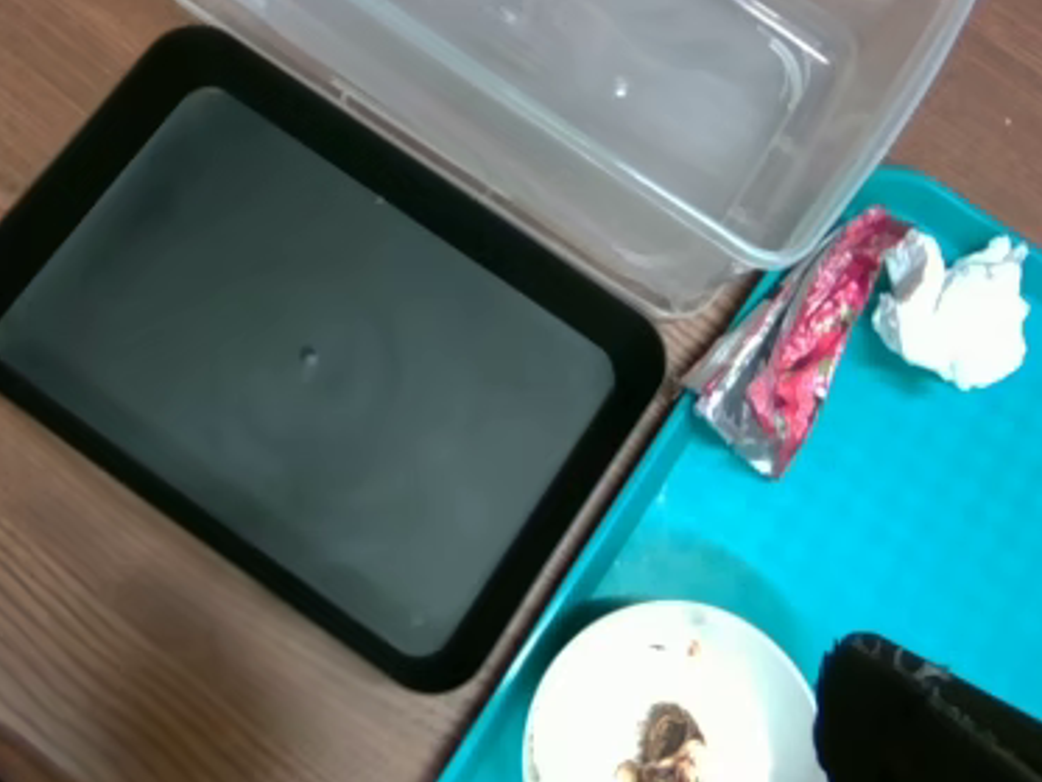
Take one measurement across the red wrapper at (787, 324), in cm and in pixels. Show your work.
True size ≈ 10.7 cm
Edge pixels: (730, 440), (833, 233)
Apparent size = sqrt((833 - 730)^2 + (440 - 233)^2) = 231 px
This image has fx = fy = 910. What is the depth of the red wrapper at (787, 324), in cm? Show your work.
Distance from the camera = focal length * true size / apparent size = 910 * 10.7 / 231 = 42.2 cm
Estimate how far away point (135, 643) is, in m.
0.385
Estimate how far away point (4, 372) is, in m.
0.405
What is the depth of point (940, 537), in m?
0.415
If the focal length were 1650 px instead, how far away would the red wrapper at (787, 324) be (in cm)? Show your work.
Distance from the camera = focal length * true size / apparent size = 1650 * 10.7 / 231 = 76.4 cm
